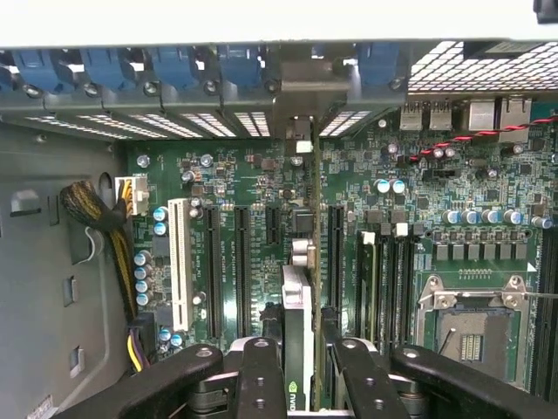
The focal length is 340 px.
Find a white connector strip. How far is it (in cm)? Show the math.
Pixel: (179, 207)
Edges: (178, 198), (184, 330)
Size in the image = √((184 - 178)² + (330 - 198)²) = 132 px
Real size ≈ 8.6 cm
Distance from the camera = focal length × real size / size in the image = 340 × 8.6 / 132 = 22.2 cm
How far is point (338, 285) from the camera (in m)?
0.228
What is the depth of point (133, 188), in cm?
20.3
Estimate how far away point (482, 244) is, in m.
0.224
